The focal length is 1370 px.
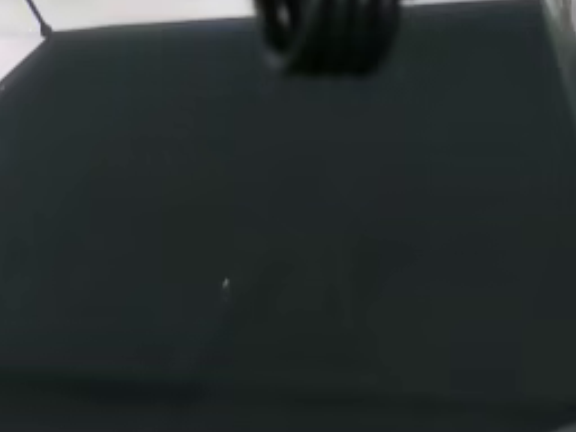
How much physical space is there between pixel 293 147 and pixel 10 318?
16.0 centimetres

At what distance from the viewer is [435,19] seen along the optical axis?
73.1 cm

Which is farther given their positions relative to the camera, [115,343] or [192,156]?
[192,156]

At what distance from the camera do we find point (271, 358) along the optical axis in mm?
495

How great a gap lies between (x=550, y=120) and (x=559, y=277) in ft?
0.407

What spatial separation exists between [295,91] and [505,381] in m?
0.270

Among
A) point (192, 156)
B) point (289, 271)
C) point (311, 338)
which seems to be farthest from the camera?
point (192, 156)

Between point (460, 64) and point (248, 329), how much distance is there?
8.76 inches

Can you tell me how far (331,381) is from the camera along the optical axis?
1.561 ft

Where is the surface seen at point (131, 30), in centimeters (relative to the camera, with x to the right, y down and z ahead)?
(-9.2, -10.9, 81.0)

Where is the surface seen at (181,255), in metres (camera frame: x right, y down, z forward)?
(-0.045, 0.016, 0.573)

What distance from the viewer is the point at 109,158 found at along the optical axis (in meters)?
0.668

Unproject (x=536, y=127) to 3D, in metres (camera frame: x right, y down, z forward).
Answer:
(0.108, -0.039, 0.607)

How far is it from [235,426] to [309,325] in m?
0.060

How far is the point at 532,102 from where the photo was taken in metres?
0.627

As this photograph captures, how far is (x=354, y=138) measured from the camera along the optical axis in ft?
2.081

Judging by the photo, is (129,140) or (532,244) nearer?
(532,244)

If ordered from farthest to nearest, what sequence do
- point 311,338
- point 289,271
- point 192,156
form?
point 192,156
point 289,271
point 311,338

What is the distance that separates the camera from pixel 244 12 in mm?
2761

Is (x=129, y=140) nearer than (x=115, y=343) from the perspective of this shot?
No

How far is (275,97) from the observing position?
0.688m

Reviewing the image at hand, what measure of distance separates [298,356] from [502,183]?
0.433 ft

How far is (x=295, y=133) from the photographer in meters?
0.649
